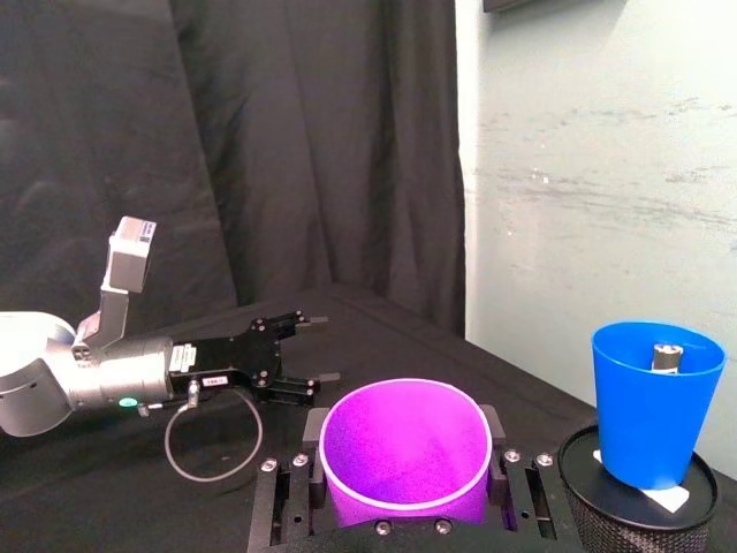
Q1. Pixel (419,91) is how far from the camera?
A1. 88.1 cm

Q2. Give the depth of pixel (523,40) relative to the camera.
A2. 78.1 cm

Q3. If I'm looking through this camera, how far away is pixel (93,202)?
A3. 70.7 cm

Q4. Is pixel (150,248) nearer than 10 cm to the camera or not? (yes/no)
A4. no

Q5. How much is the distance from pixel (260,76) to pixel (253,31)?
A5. 7.0 cm

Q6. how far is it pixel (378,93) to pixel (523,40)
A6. 27.0 cm

